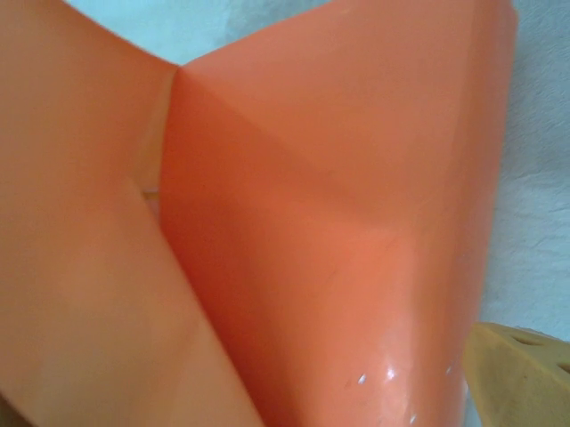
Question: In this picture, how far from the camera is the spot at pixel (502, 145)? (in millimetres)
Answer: Its depth is about 138 millimetres.

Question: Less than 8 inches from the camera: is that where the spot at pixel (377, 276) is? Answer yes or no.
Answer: Yes

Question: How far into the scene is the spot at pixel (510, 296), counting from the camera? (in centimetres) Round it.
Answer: Maybe 15 centimetres.

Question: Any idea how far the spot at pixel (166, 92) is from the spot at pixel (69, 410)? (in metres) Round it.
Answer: Straight line: 0.13 metres.

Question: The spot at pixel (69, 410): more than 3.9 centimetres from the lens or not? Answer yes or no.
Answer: Yes

